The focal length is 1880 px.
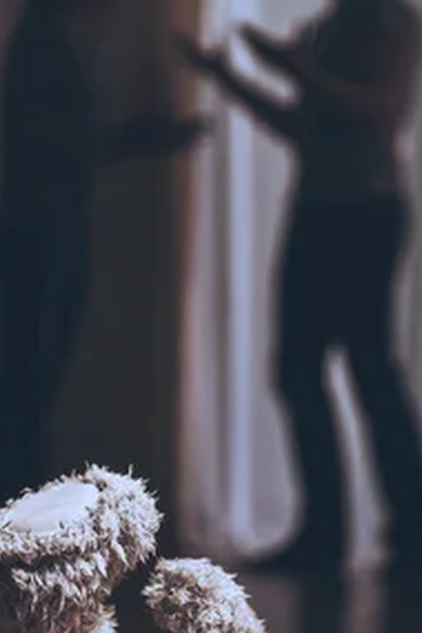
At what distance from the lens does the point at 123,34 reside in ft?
17.4

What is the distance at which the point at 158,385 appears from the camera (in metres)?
5.17

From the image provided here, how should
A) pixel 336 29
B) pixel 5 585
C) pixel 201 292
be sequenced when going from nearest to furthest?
1. pixel 5 585
2. pixel 336 29
3. pixel 201 292

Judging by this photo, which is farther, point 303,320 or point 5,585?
point 303,320

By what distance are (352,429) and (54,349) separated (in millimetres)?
1180

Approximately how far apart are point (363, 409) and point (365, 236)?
1.11 feet

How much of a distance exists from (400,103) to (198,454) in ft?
5.70

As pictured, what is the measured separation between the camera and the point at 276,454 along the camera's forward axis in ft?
17.1

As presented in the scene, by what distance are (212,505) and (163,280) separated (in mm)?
628

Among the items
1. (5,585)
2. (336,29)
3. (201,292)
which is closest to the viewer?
(5,585)

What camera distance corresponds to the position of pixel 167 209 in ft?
17.0

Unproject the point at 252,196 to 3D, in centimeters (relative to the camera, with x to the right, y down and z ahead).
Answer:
(11, -33, 521)

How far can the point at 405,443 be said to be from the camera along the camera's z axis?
3.60 metres

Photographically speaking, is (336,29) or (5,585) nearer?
(5,585)

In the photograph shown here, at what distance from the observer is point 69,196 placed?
168 inches

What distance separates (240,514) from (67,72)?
157 centimetres

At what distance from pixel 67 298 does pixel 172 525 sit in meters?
0.87

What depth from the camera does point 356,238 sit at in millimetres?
3686

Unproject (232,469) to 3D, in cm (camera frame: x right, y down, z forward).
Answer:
(6, 42, 517)

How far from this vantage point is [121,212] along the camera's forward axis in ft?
17.4

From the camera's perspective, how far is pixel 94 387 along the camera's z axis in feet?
17.5

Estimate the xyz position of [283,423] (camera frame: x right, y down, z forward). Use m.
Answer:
(0.20, 0.29, 5.17)

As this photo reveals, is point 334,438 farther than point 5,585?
Yes
